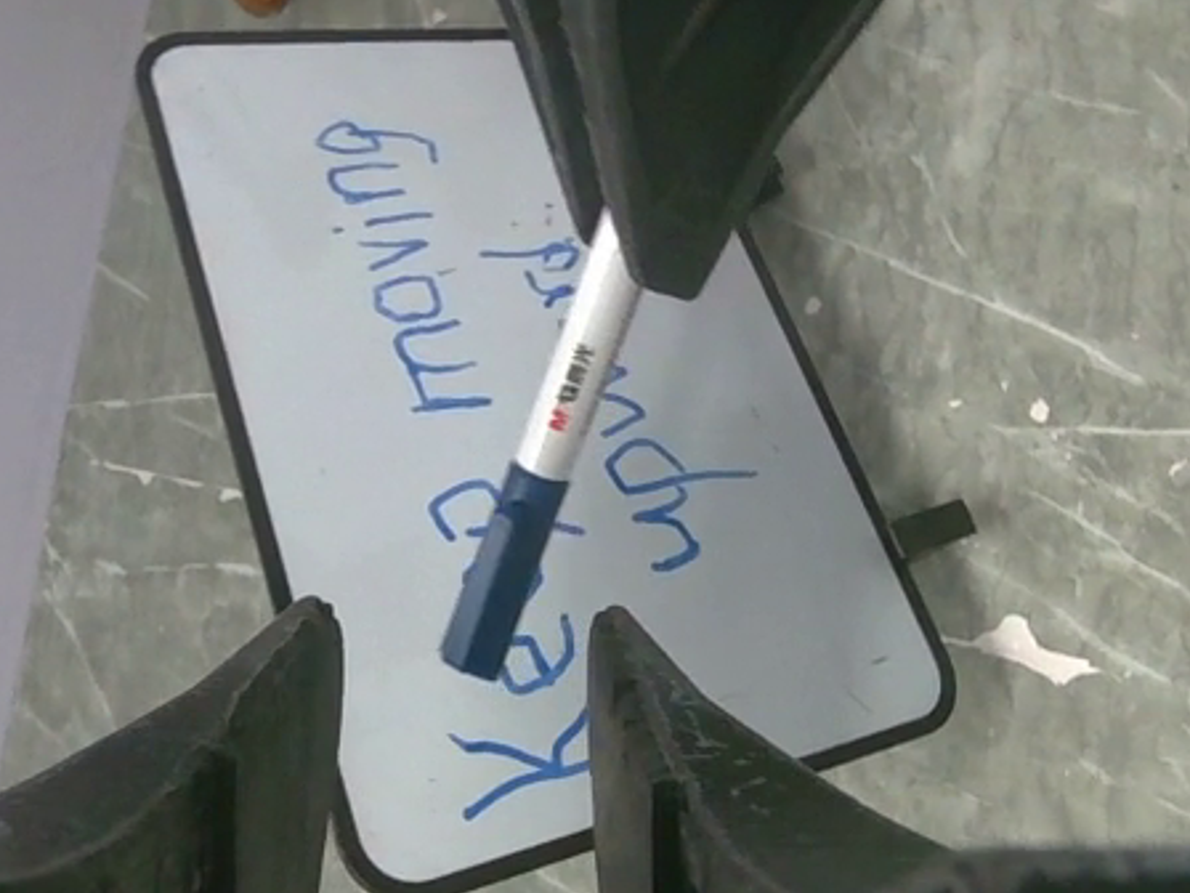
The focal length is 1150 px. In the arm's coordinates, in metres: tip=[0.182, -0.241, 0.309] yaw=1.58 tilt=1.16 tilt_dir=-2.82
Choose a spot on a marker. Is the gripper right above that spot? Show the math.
Marker: pixel (495, 591)
Spot straight below the gripper: (995, 669)
Error right in the image ≈ -0.024 m
Error up in the image ≈ 0.008 m
Image right, in the arm's axes = (cos(yaw), sin(yaw)) = (cos(1.58), sin(1.58)) = (-0.009, 1.000)
Image up, in the arm's axes = (-sin(yaw), cos(yaw)) = (-1.000, -0.009)
Move = error right × image right + error up × image up = -0.024 × (-0.009, 1.000) + 0.008 × (-1.000, -0.009) = (-0.008, -0.024) m
New position = tip + move = (0.182, -0.241) + (-0.008, -0.024) = (0.174, -0.265) m
Length of the move = √((-0.008)² + (-0.024)²) = 0.025 m
Lined up (within 0.02 m)? 0.025 ≥ 0.02, so no
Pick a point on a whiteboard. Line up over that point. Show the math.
Whiteboard: pixel (378, 245)
Spot straight below the gripper: (995, 669)
Error right in the image ≈ -0.156 m
Error up in the image ≈ 0.137 m
Image right, in the arm's axes = (cos(yaw), sin(yaw)) = (cos(1.58), sin(1.58)) = (-0.009, 1.000)
Image up, in the arm's axes = (-sin(yaw), cos(yaw)) = (-1.000, -0.009)
Move = error right × image right + error up × image up = -0.156 × (-0.009, 1.000) + 0.137 × (-1.000, -0.009) = (-0.136, -0.157) m
New position = tip + move = (0.182, -0.241) + (-0.136, -0.157) = (0.046, -0.398) m
Length of the move = √((-0.136)² + (-0.157)²) = 0.208 m
Lined up before moving (within 0.02 m)? 0.208 ≥ 0.02, so no
